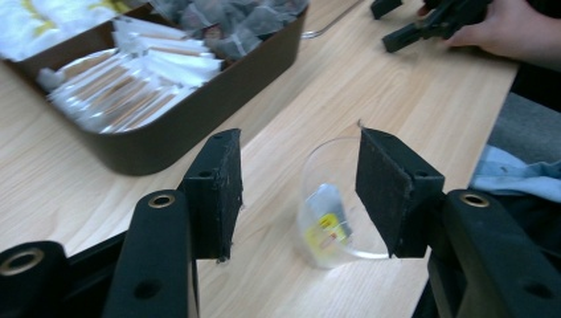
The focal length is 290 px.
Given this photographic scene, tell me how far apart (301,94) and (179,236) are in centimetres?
26.5

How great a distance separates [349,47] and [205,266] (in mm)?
303

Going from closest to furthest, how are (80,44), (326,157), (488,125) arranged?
(326,157) → (80,44) → (488,125)

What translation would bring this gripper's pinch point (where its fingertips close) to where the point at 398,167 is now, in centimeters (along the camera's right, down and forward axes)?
(2.5, -0.4, -2.7)

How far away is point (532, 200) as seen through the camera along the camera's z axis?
0.37 meters

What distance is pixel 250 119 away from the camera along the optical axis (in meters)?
0.28

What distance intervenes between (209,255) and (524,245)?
0.250 ft

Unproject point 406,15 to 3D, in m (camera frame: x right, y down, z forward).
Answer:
(0.187, -0.209, 0.415)

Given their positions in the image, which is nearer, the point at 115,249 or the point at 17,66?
the point at 115,249

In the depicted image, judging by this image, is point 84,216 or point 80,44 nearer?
point 84,216

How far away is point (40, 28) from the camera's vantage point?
26.6 cm

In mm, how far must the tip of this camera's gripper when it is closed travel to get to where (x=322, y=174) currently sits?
82

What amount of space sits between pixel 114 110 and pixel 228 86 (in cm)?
9.0

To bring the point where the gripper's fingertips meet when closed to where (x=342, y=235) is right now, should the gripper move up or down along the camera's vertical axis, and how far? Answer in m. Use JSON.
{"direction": "down", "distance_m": 0.052}

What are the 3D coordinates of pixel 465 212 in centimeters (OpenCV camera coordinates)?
(4.5, 1.3, 6.9)

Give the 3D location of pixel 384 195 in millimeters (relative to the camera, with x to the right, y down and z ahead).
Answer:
(35, 12, 94)

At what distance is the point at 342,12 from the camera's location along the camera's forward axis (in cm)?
39.7

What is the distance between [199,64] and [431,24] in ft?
0.87

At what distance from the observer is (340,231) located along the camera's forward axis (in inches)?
8.55

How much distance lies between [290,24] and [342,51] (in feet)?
0.36

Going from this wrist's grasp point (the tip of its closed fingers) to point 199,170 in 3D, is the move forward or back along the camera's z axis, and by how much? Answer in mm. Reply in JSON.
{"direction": "back", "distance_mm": 30}

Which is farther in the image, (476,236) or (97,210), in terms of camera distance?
(97,210)

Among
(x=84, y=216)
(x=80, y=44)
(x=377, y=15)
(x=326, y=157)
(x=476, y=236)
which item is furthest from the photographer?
(x=377, y=15)

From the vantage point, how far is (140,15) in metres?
0.27

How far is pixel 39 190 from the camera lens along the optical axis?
22.6 cm

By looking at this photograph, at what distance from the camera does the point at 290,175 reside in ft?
0.85

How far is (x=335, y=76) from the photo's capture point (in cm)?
33.1
